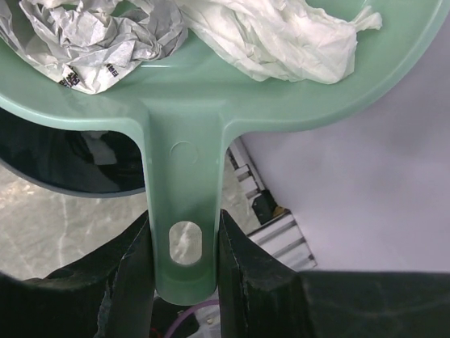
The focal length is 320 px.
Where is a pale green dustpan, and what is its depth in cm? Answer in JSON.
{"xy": [186, 104], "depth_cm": 10.3}
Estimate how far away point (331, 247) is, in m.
0.409
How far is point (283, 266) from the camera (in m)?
0.083
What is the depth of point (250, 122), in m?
0.097
